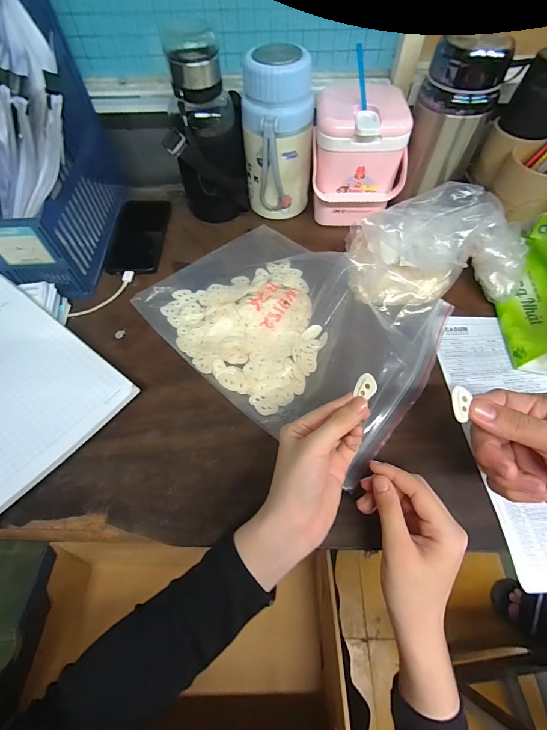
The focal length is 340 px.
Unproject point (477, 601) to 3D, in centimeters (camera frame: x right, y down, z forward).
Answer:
(54.1, 62.5, 89.3)

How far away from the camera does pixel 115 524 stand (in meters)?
0.33

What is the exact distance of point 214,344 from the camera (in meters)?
0.42

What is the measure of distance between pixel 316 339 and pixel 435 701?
334 mm

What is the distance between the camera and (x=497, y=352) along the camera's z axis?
0.42 meters

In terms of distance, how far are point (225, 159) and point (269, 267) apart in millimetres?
154

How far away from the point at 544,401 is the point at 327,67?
1.690 feet

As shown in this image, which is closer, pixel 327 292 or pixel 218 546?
pixel 218 546

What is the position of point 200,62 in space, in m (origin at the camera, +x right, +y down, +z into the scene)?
(-0.084, -0.349, 0.388)

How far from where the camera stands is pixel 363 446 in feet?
1.08

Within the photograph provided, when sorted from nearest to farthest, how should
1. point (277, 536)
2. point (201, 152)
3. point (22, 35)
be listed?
1. point (277, 536)
2. point (22, 35)
3. point (201, 152)

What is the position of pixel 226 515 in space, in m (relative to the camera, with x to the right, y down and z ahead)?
(-0.047, 0.149, 0.332)

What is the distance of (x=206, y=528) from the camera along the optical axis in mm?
326

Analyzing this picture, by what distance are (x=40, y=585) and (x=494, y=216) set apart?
2.131 ft

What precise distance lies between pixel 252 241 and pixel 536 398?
16.32 inches

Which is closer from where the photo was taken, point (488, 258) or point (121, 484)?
point (121, 484)

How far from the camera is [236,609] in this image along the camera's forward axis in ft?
0.84

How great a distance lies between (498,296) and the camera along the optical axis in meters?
0.43

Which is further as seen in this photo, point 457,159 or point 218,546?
point 457,159

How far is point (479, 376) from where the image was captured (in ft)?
1.31

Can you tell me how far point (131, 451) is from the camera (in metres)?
0.36

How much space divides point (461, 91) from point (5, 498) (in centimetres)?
67.0

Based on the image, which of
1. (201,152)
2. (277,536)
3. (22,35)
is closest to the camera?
(277,536)
